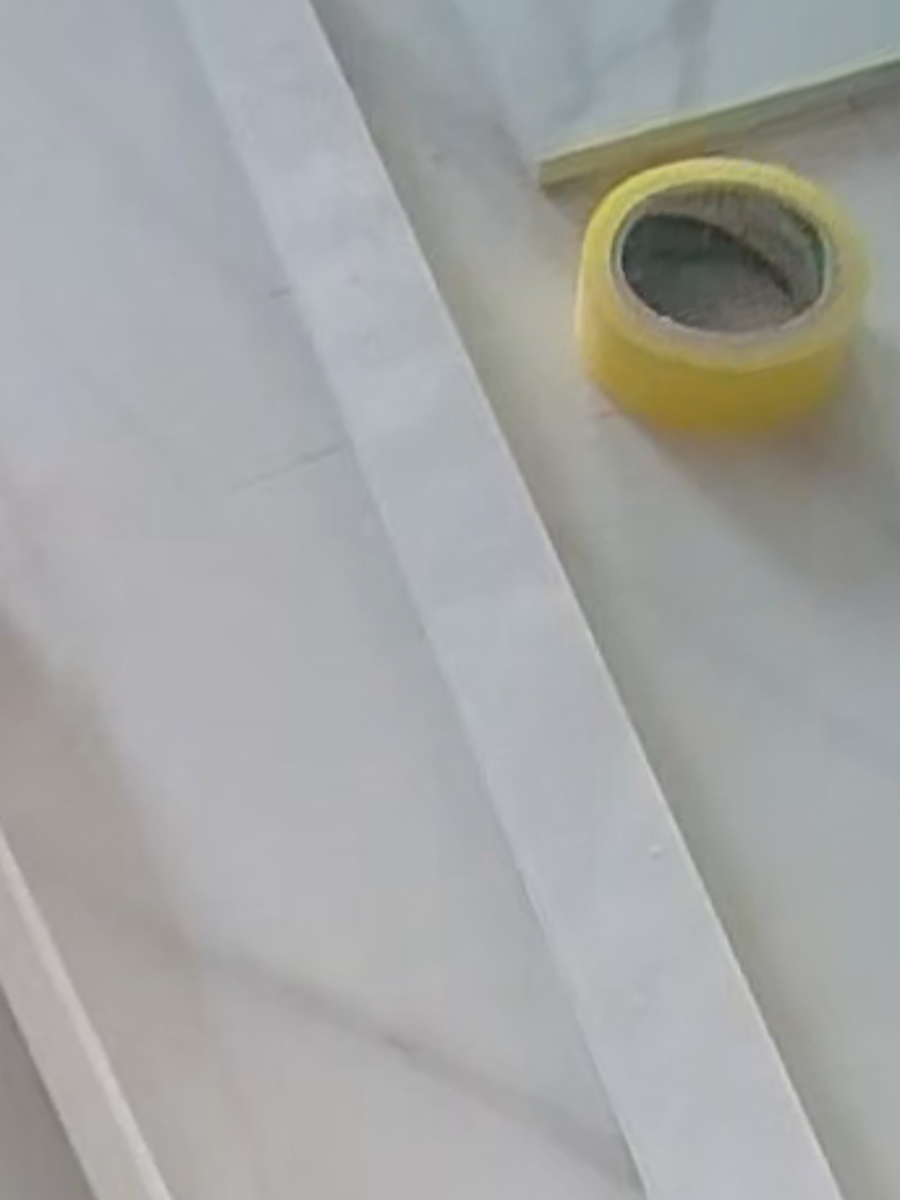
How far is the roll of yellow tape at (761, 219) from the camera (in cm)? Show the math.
Opposite edges: (574, 297), (865, 295)
Real span ≈ 10.8 cm
Span in the image = √((865 − 574)² + (297 − 295)²) = 291 px
Focal length ≈ 1600 px
Depth = focal length × real span ÷ span in the image = 1600 × 10.8 ÷ 291 = 59.4 cm
